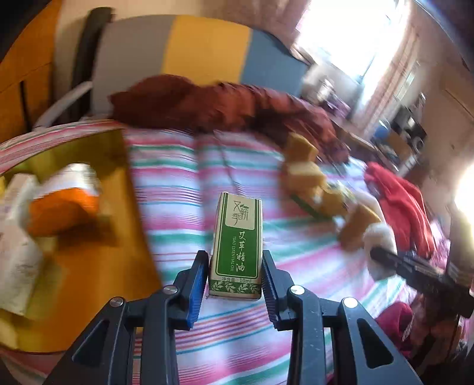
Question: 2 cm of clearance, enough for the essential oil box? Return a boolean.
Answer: False

